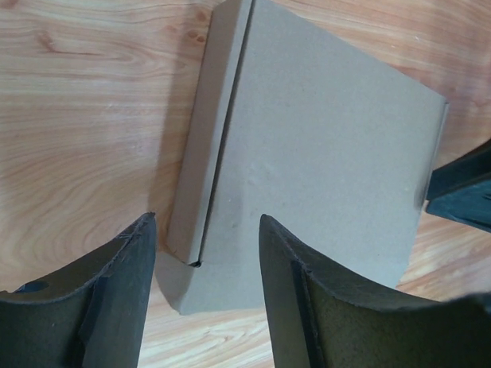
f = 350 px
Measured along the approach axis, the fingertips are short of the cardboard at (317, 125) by 7 cm.
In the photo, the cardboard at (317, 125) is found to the right of the gripper.
